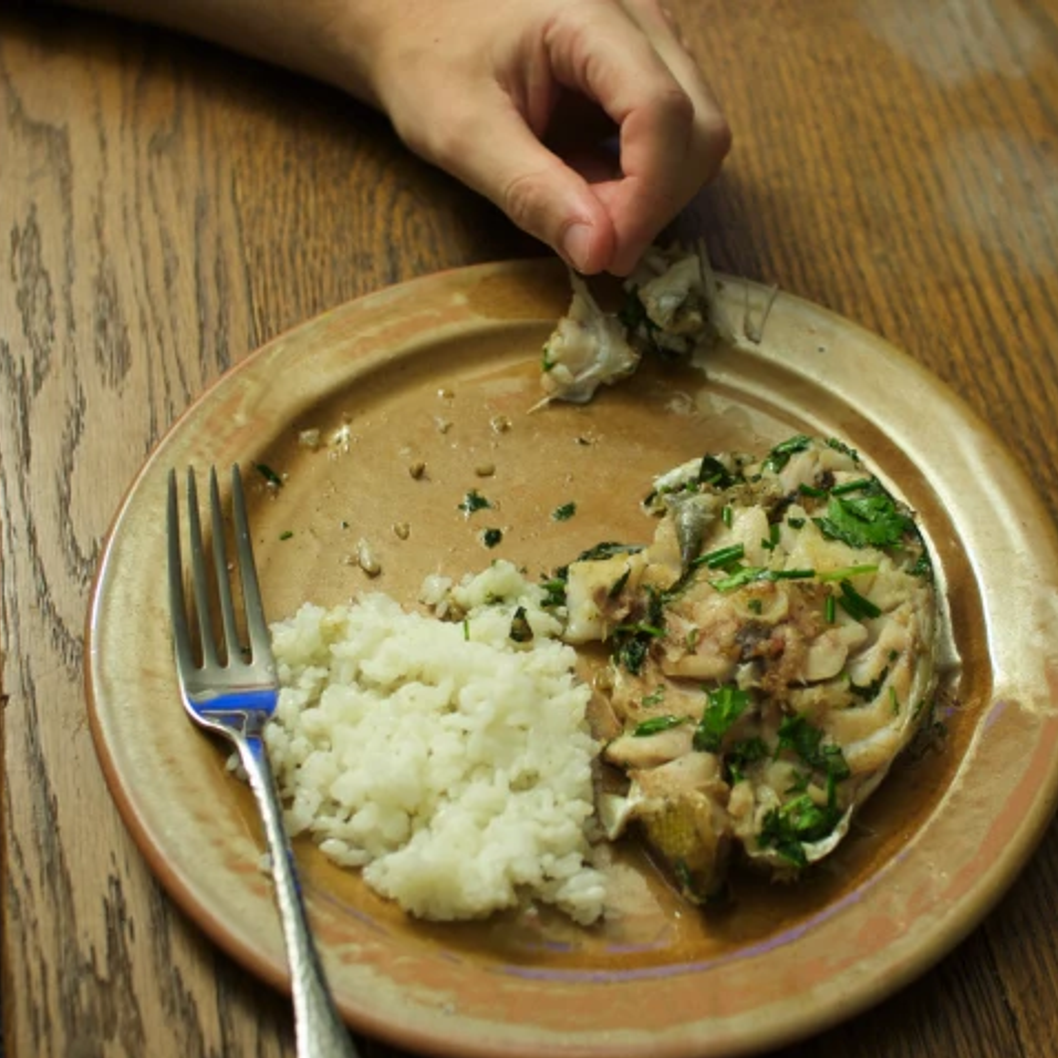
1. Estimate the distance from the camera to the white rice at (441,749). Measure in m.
0.466m.
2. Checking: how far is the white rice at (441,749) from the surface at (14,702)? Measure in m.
0.115m.
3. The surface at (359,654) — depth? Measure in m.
0.486m.
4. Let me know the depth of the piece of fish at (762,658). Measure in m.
0.471m.
